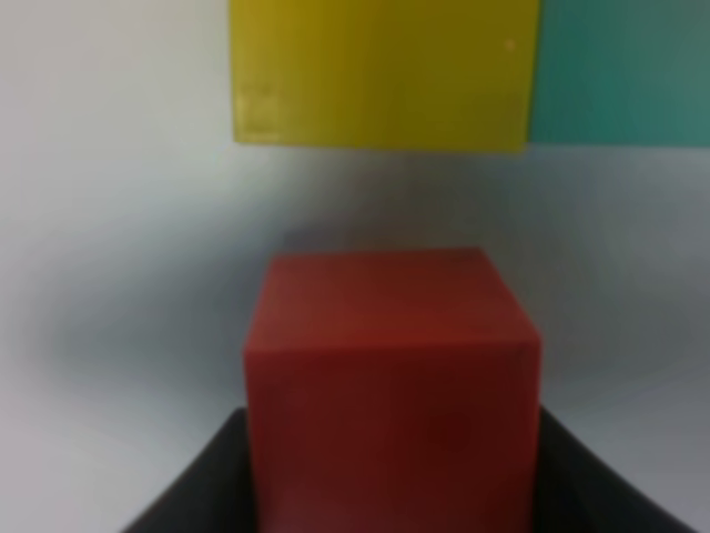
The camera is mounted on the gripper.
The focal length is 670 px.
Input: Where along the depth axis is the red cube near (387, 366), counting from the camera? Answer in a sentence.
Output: Seen from the camera, the red cube near (387, 366) lies at a depth of 9.8 cm.
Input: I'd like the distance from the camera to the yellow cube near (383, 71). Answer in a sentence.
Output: Looking through the camera, the yellow cube near (383, 71) is about 9.2 cm away.
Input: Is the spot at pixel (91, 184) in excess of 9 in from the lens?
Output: no
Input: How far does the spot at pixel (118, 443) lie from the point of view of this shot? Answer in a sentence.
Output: In this image, the depth of the spot at pixel (118, 443) is roughly 10.3 cm.
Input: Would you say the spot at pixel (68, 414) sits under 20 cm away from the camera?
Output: yes
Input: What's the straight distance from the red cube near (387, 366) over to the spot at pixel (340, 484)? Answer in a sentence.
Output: A string stretched from the red cube near (387, 366) to the spot at pixel (340, 484) would measure 2.1 cm.
